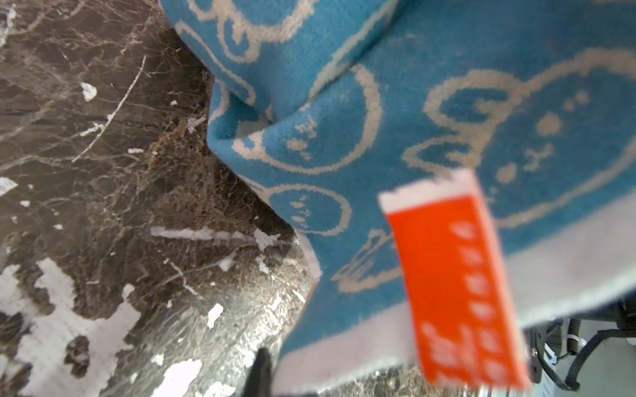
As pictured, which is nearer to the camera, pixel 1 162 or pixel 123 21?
pixel 1 162

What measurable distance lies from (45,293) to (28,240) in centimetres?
2.1

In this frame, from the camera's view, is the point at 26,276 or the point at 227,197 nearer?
the point at 26,276

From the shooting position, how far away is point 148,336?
12.2 centimetres

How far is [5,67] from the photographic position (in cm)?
10.5

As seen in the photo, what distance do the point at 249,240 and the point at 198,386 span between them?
0.235ft

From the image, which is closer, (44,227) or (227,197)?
(44,227)

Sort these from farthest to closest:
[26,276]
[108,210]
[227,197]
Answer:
[227,197] → [108,210] → [26,276]

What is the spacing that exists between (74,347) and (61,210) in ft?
0.18

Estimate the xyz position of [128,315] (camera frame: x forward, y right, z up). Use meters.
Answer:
(0.119, -0.085, -0.049)

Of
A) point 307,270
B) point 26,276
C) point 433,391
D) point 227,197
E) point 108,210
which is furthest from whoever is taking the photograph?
point 433,391

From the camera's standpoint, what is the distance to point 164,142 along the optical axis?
0.467ft

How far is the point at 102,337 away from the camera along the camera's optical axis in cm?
11.1

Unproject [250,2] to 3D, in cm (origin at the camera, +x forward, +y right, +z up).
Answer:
(7.6, -1.9, 5.0)

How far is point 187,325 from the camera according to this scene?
0.13 metres

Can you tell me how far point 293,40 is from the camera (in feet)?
0.24

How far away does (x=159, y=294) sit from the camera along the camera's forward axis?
128 mm

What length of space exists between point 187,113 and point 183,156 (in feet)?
0.08

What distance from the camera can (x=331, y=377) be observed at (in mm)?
65

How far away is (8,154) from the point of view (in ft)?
0.33

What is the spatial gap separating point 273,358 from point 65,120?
0.15m

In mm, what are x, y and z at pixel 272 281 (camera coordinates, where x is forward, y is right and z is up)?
(169, -28, -46)

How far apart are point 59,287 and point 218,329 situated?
0.239 ft
